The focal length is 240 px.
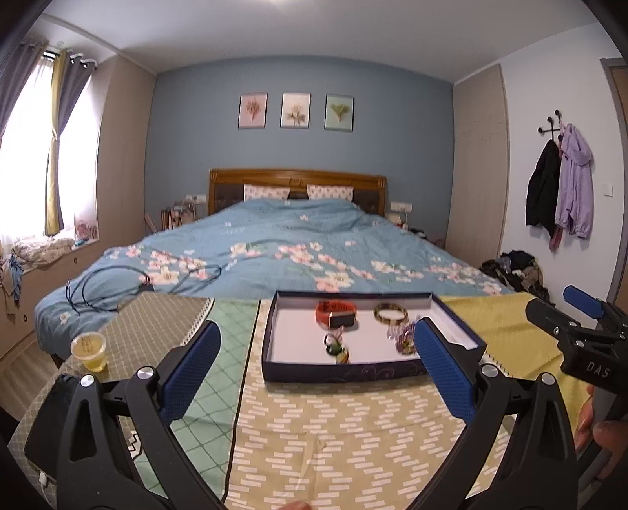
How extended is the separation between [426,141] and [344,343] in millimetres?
2680

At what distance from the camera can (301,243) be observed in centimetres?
102.7

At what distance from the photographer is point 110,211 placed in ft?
5.657

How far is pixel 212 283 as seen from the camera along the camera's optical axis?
63.1cm

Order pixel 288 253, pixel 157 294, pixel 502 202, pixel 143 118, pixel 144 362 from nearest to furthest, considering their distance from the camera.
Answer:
pixel 144 362 < pixel 157 294 < pixel 288 253 < pixel 502 202 < pixel 143 118

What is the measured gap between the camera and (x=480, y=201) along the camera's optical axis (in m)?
1.942

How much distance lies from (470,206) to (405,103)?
1324mm

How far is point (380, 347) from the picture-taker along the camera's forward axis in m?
0.314

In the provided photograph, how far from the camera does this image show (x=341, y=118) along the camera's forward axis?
7.246 ft

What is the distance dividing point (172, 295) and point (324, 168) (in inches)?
86.11

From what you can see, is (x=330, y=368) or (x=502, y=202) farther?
(x=502, y=202)

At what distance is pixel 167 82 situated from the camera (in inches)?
76.16

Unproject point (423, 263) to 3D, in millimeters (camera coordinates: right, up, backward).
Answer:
(499, -48, -1051)

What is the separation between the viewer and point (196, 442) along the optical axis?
143 millimetres

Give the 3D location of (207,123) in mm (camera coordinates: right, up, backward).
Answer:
(-1178, 1388, -2140)

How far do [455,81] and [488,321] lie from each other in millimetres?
3016

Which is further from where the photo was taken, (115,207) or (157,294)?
(115,207)
